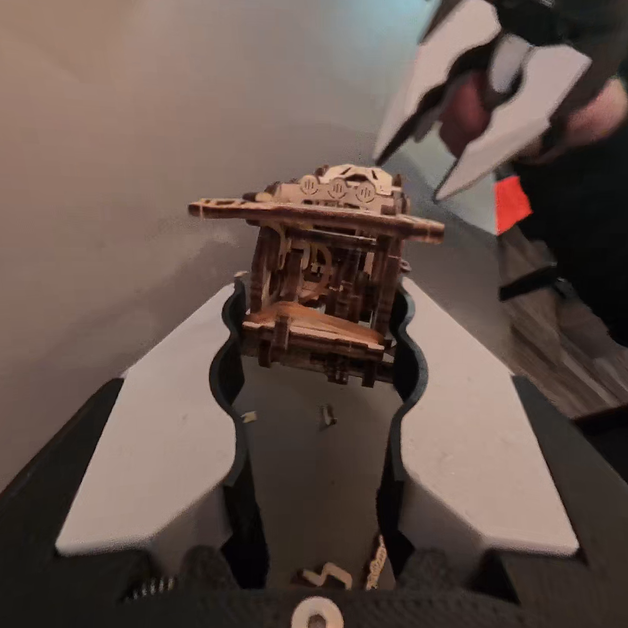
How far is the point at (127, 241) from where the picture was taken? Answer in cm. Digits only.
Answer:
16.5
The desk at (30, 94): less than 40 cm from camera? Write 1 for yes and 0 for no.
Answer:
1
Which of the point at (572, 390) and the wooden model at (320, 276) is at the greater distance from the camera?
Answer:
point at (572, 390)
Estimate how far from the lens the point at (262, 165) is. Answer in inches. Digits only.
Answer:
9.0
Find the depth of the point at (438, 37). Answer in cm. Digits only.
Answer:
22.3
